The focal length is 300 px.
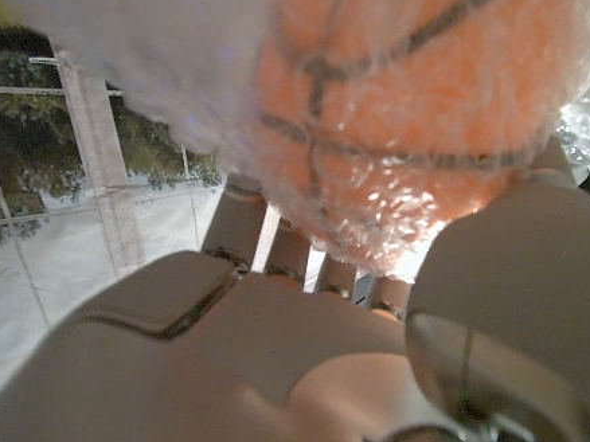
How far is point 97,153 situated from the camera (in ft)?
1.363

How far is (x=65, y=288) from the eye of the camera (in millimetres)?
438

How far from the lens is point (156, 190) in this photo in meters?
0.458

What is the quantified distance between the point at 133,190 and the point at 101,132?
0.237 feet

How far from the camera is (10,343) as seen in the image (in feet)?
1.413

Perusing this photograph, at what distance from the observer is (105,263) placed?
45.1 cm

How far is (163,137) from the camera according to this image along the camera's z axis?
0.446 meters

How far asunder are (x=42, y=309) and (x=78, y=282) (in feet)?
0.149

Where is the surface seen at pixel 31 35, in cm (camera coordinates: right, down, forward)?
(-26.6, -17.7, 36.4)

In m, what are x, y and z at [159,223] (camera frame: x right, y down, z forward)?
(-0.189, 0.004, 0.471)

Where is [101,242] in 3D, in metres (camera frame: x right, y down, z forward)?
(-0.246, 0.026, 0.441)

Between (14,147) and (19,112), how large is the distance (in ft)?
0.116

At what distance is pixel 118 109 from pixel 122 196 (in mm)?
102

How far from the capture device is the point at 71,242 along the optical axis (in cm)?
42.6

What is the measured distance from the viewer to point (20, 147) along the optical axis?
38.4 centimetres

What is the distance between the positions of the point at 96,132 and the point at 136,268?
0.174m

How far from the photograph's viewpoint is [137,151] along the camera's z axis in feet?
1.428
